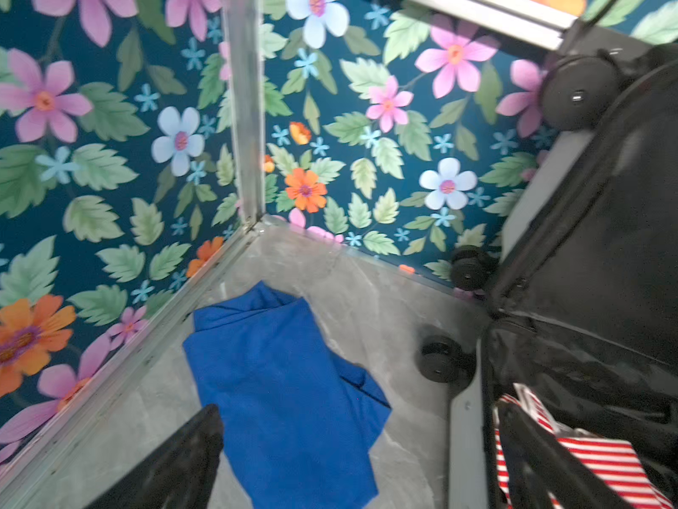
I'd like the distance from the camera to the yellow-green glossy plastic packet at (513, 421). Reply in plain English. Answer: The camera can't see the yellow-green glossy plastic packet from here.
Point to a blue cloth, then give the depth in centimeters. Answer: (281, 396), 35.9cm
